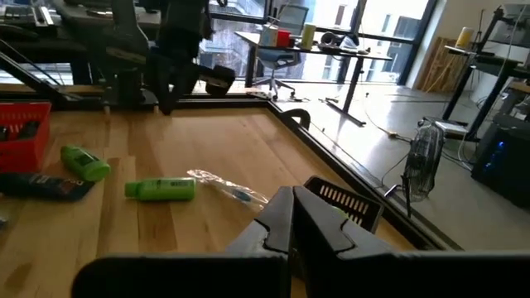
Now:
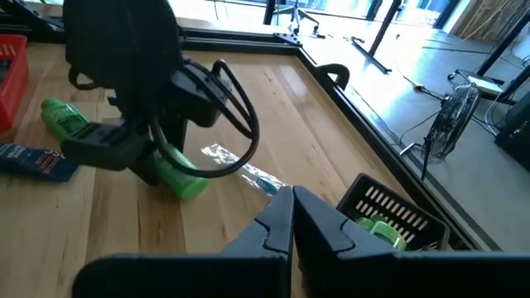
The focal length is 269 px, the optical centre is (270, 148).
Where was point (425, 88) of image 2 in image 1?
[398, 135]
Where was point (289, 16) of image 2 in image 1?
[267, 86]
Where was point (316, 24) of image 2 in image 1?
[292, 90]
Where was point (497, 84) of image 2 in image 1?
[462, 125]
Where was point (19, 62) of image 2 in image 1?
[45, 122]
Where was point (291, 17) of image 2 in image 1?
[269, 87]
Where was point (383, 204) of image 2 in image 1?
[335, 199]
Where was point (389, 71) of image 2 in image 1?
[364, 124]
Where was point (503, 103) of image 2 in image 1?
[470, 141]
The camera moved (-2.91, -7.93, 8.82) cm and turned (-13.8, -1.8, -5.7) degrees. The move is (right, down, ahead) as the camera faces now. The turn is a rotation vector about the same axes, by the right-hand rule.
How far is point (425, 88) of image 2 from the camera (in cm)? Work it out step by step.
In image 1: (398, 135)
Lens distortion: small
Without the rotation = (398, 135) rotated by (13.8, 1.8, 5.7) degrees = (417, 82)
Shift in x = 417 - 425 = -8 px, too small to triangulate
Depth ≈ 280.5 cm
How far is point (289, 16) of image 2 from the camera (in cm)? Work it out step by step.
In image 1: (267, 86)
Lens distortion: small
Without the rotation = (267, 86) rotated by (13.8, 1.8, 5.7) degrees = (286, 13)
Shift in x = 286 - 289 = -3 px, too small to triangulate
Depth ≈ 341.6 cm
